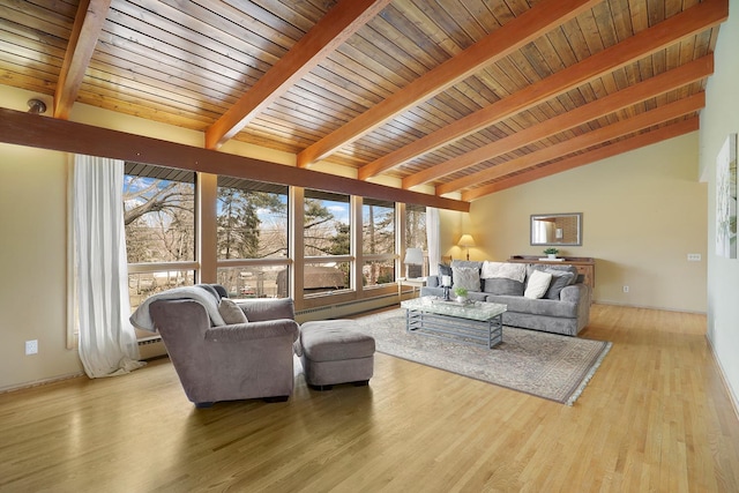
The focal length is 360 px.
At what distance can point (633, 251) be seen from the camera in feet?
21.7

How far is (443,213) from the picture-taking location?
26.6ft

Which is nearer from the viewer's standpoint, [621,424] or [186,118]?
[621,424]

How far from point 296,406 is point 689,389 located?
127 inches

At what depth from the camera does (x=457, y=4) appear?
2.71m

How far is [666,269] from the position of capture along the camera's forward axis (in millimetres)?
6281

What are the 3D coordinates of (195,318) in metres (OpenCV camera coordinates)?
(-1.24, 0.51, 2.53)

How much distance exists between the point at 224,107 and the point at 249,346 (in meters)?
2.49

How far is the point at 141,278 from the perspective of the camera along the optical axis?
3.74 meters

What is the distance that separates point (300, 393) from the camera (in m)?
2.92

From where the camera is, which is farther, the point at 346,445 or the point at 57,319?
the point at 57,319

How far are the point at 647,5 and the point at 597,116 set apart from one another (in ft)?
5.52

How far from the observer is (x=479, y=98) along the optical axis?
4195 mm

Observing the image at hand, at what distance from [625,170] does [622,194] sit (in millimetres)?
453

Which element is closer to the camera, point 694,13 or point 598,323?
point 694,13

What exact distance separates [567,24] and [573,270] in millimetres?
3186

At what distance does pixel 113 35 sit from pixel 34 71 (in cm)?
87

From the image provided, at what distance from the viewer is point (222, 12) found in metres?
2.45

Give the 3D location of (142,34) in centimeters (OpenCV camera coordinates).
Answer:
(-163, -152, 255)

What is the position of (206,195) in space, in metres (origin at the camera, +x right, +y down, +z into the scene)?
(-1.90, -0.59, 4.13)

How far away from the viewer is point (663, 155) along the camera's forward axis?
6.30m

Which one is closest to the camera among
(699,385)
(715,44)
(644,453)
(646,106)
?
(644,453)

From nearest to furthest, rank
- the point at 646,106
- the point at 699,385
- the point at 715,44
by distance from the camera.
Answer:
the point at 699,385 < the point at 715,44 < the point at 646,106
